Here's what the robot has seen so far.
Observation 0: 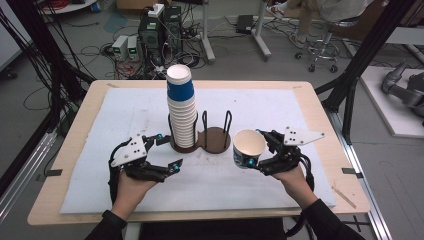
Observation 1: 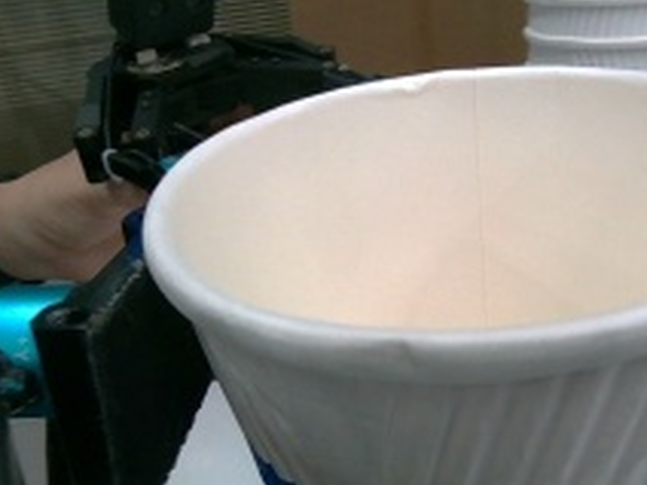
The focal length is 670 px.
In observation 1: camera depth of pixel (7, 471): 2.2 inches
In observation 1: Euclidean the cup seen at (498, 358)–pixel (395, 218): 2.1 inches
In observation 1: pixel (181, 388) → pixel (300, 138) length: 1.5 inches
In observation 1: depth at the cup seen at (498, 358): 1.9 inches
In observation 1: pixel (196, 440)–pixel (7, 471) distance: 11.8 inches
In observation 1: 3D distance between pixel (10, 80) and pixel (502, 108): 104.6 inches
